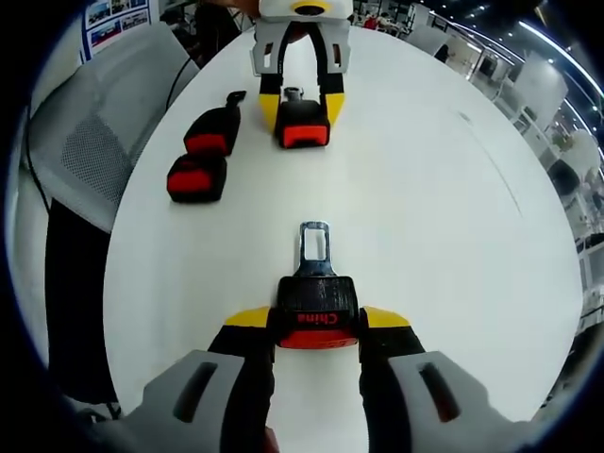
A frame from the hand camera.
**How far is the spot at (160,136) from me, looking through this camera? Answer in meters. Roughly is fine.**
About 0.21 m.

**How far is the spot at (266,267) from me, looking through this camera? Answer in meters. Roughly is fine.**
About 0.14 m.

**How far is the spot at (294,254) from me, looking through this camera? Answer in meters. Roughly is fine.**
About 0.15 m.

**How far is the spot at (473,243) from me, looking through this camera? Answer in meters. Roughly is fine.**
About 0.17 m.

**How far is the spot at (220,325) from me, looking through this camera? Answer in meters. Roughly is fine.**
About 0.12 m.

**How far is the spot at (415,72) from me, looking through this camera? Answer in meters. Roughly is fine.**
About 0.38 m.

